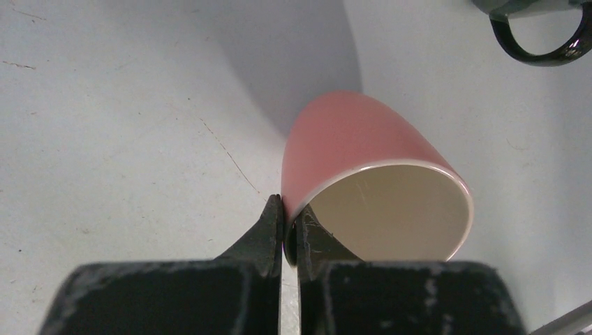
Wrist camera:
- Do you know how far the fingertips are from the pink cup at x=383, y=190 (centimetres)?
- 5.6 cm
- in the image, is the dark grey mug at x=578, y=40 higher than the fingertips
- yes
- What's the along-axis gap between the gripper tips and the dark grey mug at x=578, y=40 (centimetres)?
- 7.2 cm
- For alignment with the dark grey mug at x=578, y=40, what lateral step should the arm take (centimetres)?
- 15.1 cm right
